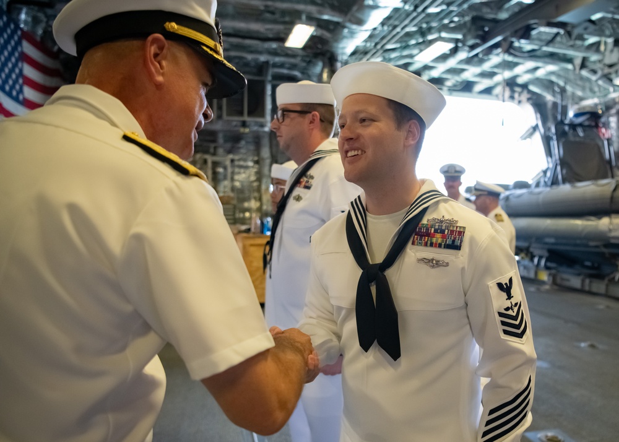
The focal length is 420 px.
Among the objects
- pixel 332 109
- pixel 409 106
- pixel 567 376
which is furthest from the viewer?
pixel 567 376

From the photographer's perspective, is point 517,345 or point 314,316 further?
point 314,316

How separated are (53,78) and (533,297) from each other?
8.30 m

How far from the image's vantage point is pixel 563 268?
27.4 ft

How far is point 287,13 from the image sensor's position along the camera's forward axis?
19.2 feet

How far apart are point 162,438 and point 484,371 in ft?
7.57

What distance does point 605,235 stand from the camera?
6.46 m

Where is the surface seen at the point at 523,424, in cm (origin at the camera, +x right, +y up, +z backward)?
(62, -59, -120)

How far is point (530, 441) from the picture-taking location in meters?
2.62

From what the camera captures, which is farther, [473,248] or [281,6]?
[281,6]

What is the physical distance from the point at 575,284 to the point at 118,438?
8.53 meters

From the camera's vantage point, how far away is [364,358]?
1320 mm

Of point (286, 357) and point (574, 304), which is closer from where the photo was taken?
point (286, 357)

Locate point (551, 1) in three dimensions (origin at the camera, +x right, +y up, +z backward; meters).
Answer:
(3.24, 2.94, -5.57)

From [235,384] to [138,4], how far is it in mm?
745

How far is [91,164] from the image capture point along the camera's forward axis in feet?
2.20

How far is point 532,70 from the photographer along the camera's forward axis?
8875 mm

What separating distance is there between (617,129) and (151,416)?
9574 mm

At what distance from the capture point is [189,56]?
89cm

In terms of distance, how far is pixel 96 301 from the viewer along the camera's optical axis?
2.23ft

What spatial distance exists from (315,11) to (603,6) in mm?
3679

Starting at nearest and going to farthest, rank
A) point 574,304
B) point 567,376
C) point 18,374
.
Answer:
point 18,374, point 567,376, point 574,304

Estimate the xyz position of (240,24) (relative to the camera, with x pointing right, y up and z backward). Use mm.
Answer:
(-983, 2800, -5918)
